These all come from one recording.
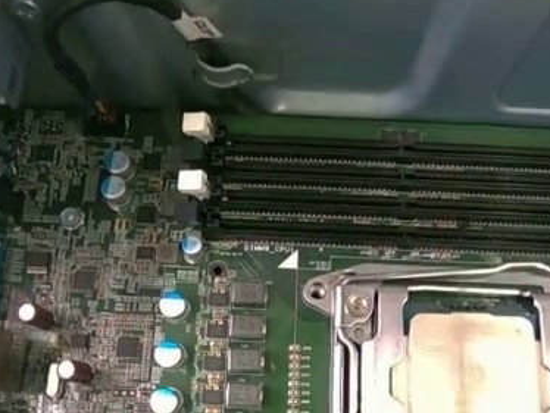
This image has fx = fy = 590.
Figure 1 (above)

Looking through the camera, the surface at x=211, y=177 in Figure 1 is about 0.186 m away.
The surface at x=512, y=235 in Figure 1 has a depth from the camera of 0.191 m.
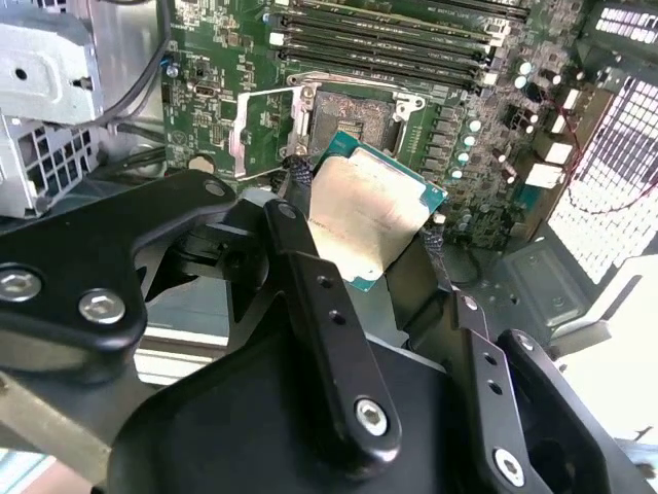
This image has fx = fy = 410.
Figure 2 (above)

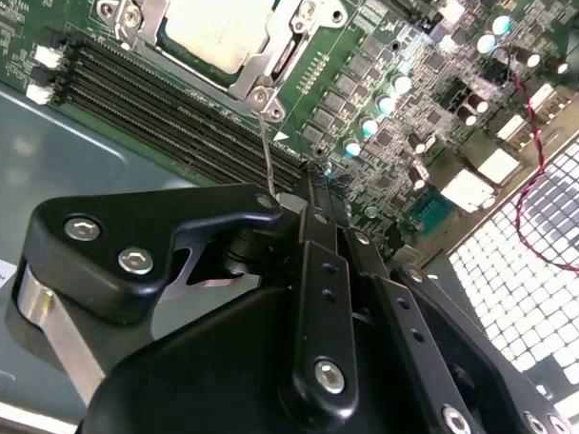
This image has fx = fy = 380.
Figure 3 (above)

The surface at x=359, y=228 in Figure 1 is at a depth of 0.192 m.
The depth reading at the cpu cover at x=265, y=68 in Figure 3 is 0.185 m.
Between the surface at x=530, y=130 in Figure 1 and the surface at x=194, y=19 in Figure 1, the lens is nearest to the surface at x=194, y=19 in Figure 1.
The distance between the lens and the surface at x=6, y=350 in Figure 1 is 0.168 m.
